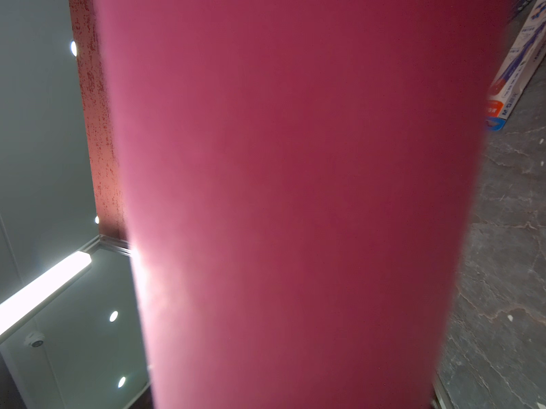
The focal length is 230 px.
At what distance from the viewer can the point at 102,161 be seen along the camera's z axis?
0.746 m

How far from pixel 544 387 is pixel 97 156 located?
3.382 feet

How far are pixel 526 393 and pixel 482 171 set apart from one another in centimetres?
27.5

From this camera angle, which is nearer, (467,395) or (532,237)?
(532,237)

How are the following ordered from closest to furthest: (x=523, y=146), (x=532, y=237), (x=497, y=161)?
(x=532, y=237) → (x=523, y=146) → (x=497, y=161)

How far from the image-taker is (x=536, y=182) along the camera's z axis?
280 mm

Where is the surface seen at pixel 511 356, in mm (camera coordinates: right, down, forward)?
(281, 167, 267)

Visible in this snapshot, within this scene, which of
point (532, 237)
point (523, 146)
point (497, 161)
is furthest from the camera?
point (497, 161)

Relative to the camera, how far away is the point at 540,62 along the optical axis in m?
0.307

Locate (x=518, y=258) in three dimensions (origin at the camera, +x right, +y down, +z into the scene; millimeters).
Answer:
(308, 64, 282)

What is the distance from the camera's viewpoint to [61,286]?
26.70 inches

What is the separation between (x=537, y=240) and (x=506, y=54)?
0.952 feet

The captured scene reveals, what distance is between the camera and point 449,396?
0.335 metres

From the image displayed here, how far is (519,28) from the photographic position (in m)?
0.352

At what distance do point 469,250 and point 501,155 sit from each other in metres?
0.141

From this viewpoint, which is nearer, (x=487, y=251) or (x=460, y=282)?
(x=487, y=251)

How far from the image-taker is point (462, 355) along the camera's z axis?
329mm

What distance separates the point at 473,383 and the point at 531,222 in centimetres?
21.0

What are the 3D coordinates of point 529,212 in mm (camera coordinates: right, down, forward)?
(322, 9, 282)

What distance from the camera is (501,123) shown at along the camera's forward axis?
34.5 centimetres

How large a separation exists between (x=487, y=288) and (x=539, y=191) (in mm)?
133

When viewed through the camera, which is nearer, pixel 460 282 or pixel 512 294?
pixel 512 294

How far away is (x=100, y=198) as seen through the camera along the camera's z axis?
31.77 inches
